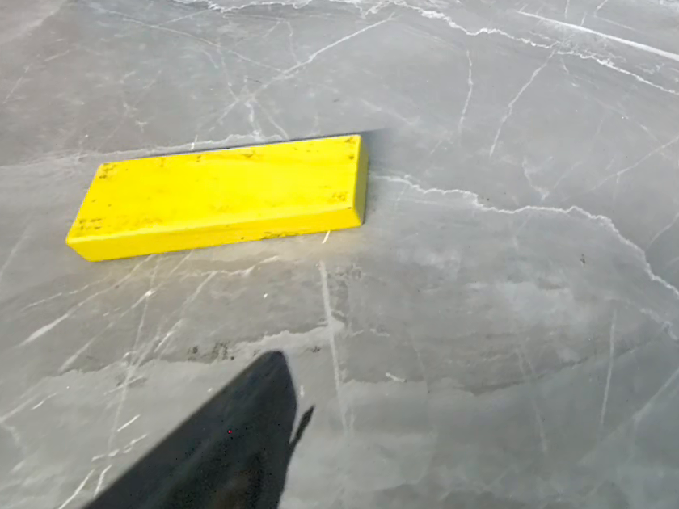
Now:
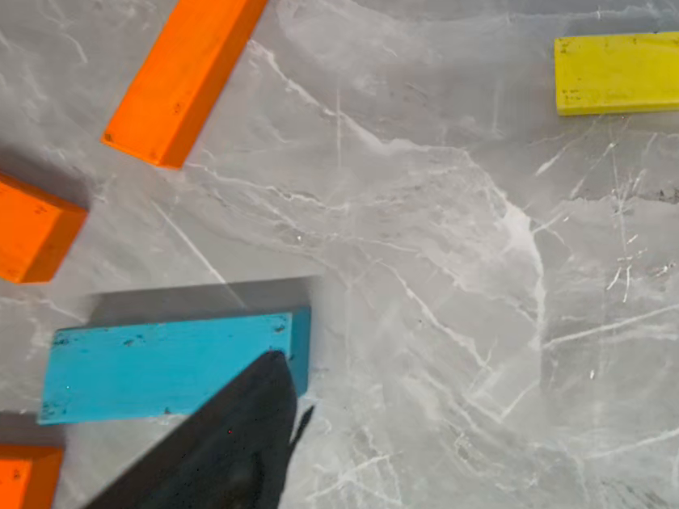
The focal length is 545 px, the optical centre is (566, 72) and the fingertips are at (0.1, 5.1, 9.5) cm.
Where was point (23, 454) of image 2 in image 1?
out of view
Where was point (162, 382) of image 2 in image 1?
out of view
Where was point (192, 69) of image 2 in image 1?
out of view
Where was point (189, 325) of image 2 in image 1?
out of view
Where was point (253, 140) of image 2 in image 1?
out of view
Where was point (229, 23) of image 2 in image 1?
out of view
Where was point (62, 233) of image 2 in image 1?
out of view
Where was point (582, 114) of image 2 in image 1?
[120, 256]
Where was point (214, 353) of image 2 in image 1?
out of view
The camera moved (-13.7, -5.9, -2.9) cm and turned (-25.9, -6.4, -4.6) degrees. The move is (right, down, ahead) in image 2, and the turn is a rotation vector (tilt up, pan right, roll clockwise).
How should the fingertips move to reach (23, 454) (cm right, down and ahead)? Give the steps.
In image 1: out of view, so can't triangulate
Depth by eye ≈ 19.7 cm
Right of the camera ≈ -19.7 cm
Down from the camera ≈ 13.0 cm
From the fingertips = (right, down, depth) - fingertips = (-19.7, 13.0, 19.7) - (0.1, 5.1, 9.5) = (-19.8, 7.9, 10.2) cm
Would the fingertips close on that exact spot? no
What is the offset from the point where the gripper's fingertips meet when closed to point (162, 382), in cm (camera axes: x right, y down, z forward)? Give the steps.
In image 1: out of view, so can't triangulate
Depth by eye ≈ 19.8 cm
Right of the camera ≈ -14.7 cm
Down from the camera ≈ 10.6 cm
From the fingertips = (right, down, depth) - fingertips = (-14.7, 10.6, 19.8) - (0.1, 5.1, 9.5) = (-14.8, 5.5, 10.3) cm
Would the fingertips close on that exact spot? no
